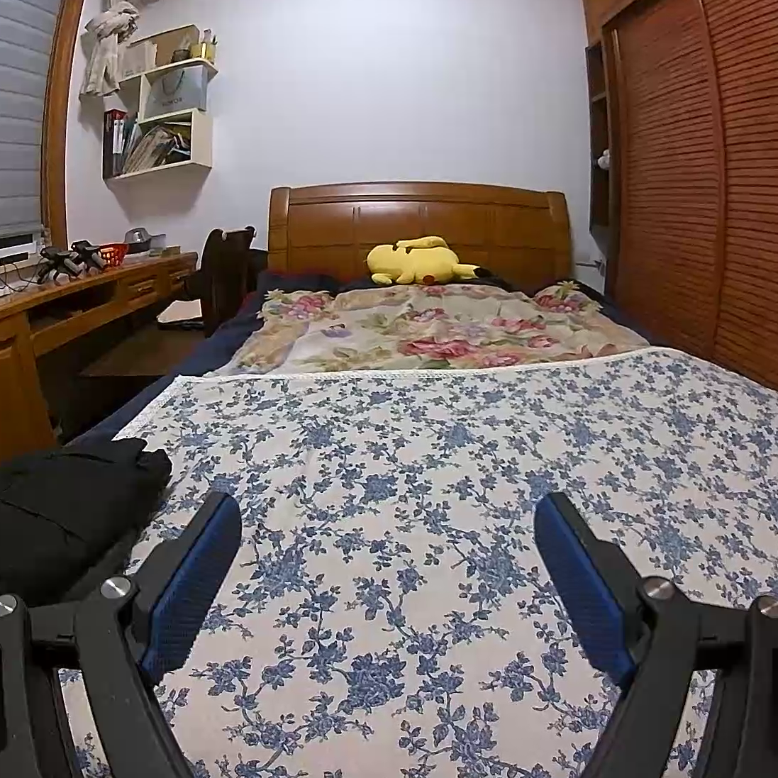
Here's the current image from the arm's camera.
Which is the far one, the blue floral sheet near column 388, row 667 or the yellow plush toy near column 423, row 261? The yellow plush toy, by depth.
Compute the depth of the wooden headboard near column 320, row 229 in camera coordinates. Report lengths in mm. The camera is 1865 mm from the wooden headboard near column 320, row 229.
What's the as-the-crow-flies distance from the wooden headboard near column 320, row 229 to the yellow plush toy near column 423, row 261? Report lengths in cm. The distance is about 50 cm.
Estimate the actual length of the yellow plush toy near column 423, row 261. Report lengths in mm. That's around 379 mm.
